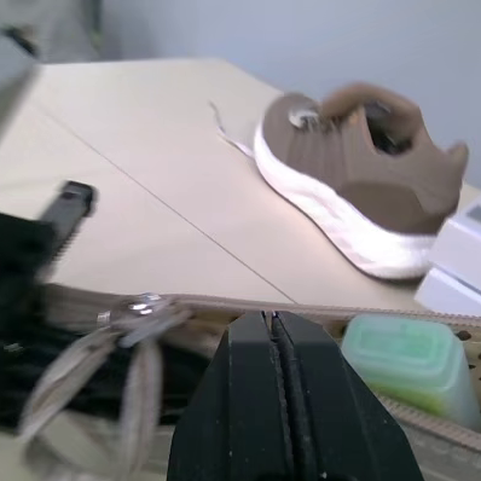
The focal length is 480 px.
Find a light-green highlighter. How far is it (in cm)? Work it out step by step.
Pixel: (407, 360)
Opposite edges: (406, 404), (437, 323)
Apparent size = sqrt((437 - 406)^2 + (404 - 323)^2) = 87 px
True size: about 2.0 cm
Depth = focal length * true size / apparent size = 480 * 2.0 / 87 = 11.0 cm
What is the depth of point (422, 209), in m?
0.359
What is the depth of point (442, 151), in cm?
34.9
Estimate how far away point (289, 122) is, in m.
0.463
